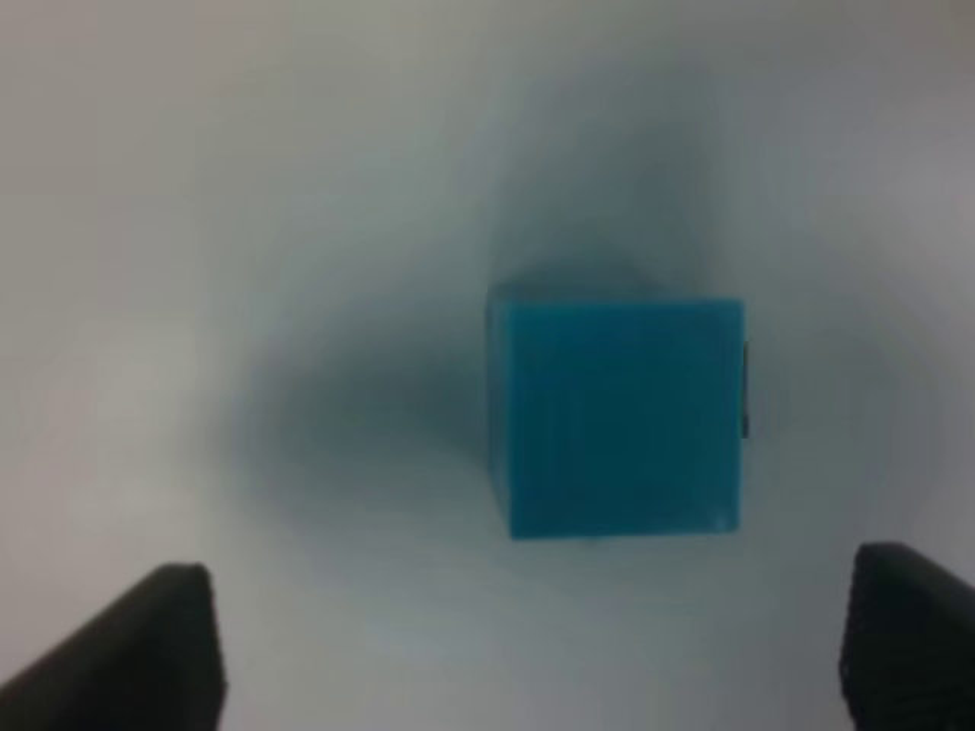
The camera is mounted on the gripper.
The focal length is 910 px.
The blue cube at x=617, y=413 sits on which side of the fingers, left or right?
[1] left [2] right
[2]
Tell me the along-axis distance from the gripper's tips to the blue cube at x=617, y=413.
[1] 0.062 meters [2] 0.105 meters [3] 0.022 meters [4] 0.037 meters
[4]
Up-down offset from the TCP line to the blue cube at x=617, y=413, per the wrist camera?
0.011 meters up.
